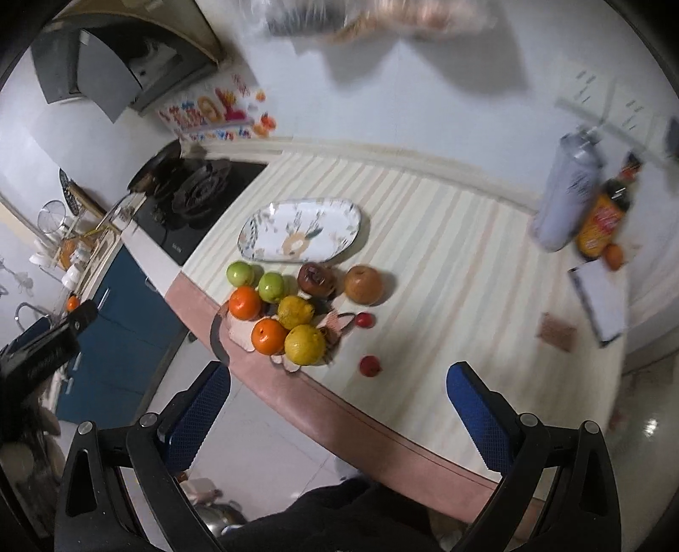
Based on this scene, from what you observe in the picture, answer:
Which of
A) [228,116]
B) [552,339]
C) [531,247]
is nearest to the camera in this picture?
[552,339]

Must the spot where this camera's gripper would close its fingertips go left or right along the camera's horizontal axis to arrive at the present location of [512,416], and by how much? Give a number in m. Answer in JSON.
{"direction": "right", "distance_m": 0.059}

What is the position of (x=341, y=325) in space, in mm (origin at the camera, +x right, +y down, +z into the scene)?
(7, 60, 424)

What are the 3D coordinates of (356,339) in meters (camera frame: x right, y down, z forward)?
(0.030, 0.080, 0.407)

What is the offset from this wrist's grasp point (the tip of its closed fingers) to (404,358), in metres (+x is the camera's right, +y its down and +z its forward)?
(0.098, 0.067, 0.243)

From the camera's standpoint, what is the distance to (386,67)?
1.098ft

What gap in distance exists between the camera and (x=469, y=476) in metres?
0.26

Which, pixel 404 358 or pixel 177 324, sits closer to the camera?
pixel 404 358

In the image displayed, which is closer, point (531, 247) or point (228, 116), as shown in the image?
point (531, 247)

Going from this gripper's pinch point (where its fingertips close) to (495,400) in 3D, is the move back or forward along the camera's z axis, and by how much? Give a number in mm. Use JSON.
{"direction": "back", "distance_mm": 51}

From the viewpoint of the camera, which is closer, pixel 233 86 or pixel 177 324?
pixel 233 86

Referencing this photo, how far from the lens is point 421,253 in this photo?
442mm

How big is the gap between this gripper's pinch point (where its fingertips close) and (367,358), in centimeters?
25.2

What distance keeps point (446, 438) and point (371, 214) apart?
42.4cm

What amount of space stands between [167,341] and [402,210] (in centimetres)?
157.1

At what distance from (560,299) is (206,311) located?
2.283ft

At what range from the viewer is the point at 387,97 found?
400 millimetres

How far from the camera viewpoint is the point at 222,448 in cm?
112.5

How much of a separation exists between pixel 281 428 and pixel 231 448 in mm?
342

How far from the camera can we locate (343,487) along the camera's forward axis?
716 millimetres

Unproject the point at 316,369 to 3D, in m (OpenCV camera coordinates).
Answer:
(-0.033, 0.128, 0.403)

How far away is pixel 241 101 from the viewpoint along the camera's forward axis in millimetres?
593

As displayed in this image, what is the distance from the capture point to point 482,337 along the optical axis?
350 mm

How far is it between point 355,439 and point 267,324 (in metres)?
0.23

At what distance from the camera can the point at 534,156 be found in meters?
0.32

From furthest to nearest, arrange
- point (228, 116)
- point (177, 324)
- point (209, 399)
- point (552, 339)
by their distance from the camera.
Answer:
1. point (177, 324)
2. point (228, 116)
3. point (552, 339)
4. point (209, 399)

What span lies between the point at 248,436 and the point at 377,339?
1.11 metres
